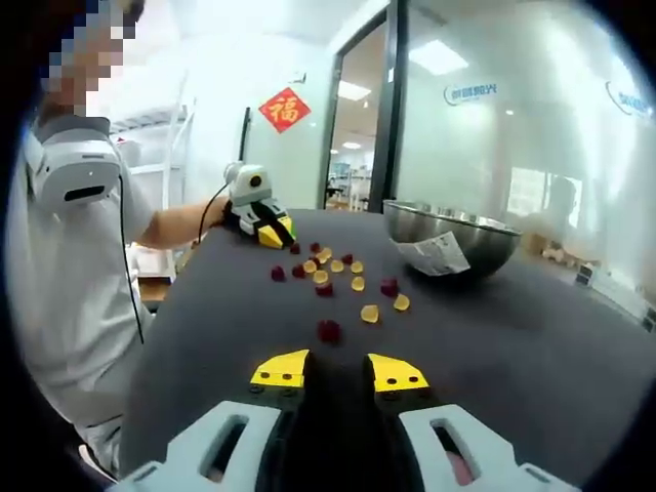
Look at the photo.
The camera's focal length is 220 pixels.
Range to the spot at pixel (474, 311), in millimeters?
191 mm from the camera.
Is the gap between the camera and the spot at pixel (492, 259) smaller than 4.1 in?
No
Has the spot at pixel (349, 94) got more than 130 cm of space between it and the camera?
Yes
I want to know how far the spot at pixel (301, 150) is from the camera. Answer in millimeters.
1725 mm from the camera.
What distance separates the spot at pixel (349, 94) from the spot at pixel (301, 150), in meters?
Close to 0.798 m.
